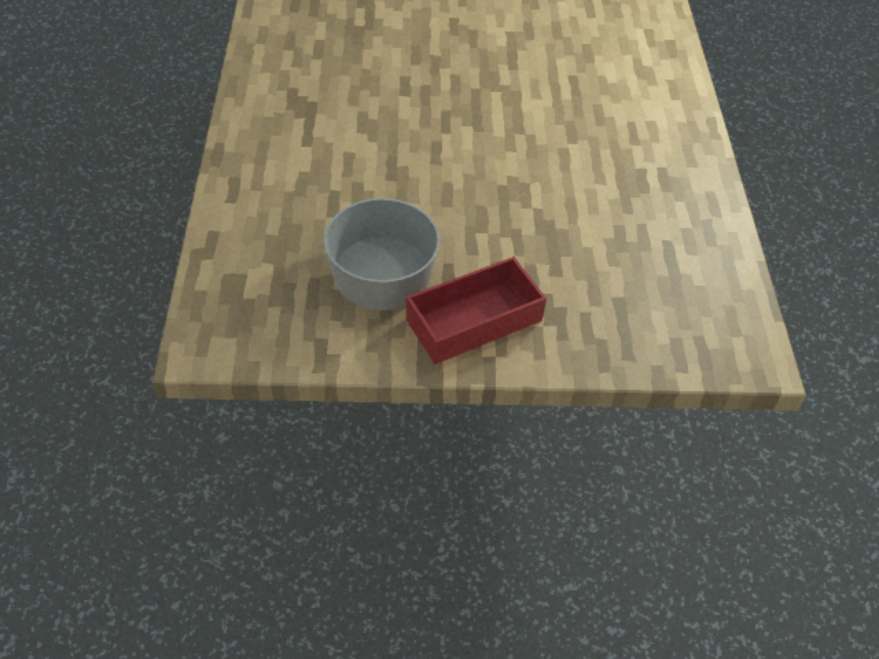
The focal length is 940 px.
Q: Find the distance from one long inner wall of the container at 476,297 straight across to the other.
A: 5.9 centimetres
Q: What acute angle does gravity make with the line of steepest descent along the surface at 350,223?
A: 8°
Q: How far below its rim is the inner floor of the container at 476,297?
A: 3.4 centimetres
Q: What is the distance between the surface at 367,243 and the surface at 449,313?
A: 13.4 centimetres
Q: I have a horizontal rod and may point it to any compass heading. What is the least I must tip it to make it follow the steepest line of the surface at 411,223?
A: 82°
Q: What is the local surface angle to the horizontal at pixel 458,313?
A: 0°
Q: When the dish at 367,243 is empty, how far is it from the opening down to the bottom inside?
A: 5.0 centimetres
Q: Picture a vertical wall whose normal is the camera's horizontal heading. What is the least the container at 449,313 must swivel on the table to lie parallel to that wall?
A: 28°
